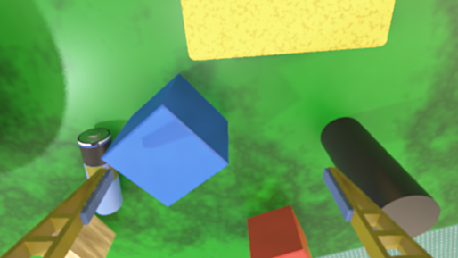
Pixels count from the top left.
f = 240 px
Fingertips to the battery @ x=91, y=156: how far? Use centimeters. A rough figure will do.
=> About 11 cm.
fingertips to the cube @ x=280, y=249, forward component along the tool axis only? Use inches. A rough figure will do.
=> Around 1 in to go.
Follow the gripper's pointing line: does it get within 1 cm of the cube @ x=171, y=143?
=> no
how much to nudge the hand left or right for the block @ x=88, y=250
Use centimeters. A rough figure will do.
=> That's 11 cm left.
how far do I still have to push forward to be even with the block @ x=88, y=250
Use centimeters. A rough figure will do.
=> Around 4 cm to go.
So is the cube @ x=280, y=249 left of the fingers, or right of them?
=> I'm going with right.
